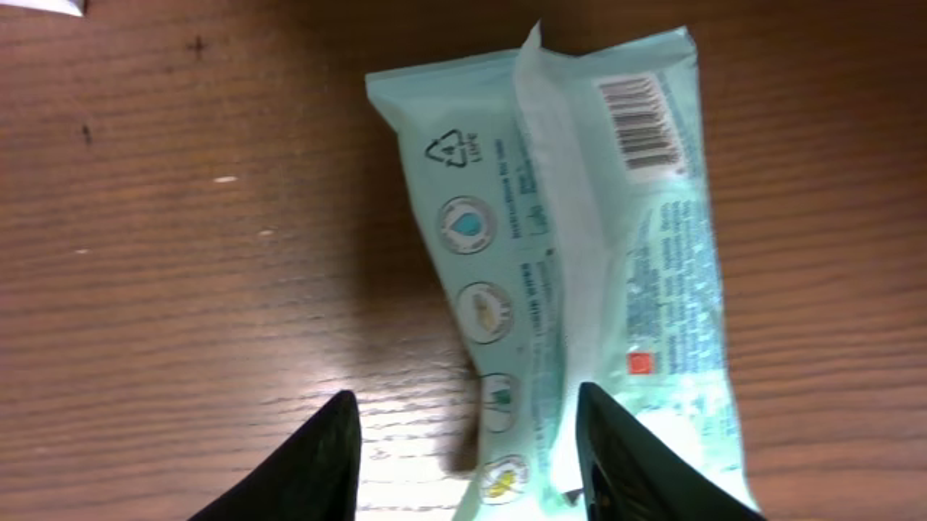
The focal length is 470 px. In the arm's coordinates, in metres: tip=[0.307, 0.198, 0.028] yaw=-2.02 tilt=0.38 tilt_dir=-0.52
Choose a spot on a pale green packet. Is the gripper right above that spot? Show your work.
Pale green packet: pixel (610, 109)
Spot straight below the gripper: (455, 372)
Error right in the image ≈ 0.036 m
Error up in the image ≈ 0.070 m
Image right, in the arm's axes = (cos(yaw), sin(yaw)) = (cos(-2.02), sin(-2.02)) = (-0.434, -0.901)
Image up, in the arm's axes = (-sin(yaw), cos(yaw)) = (0.901, -0.434)
Move = error right * image right + error up * image up = 0.036 * (-0.434, -0.901) + 0.070 * (0.901, -0.434) = (0.047, -0.063) m
Goal = tip + move = (0.307, 0.198) + (0.047, -0.063) = (0.354, 0.135) m
Distance to move = sqrt(0.047^2 + (-0.063)^2) = 0.079 m
Lined up (within 0.02 m)? 0.079 >= 0.02, so no
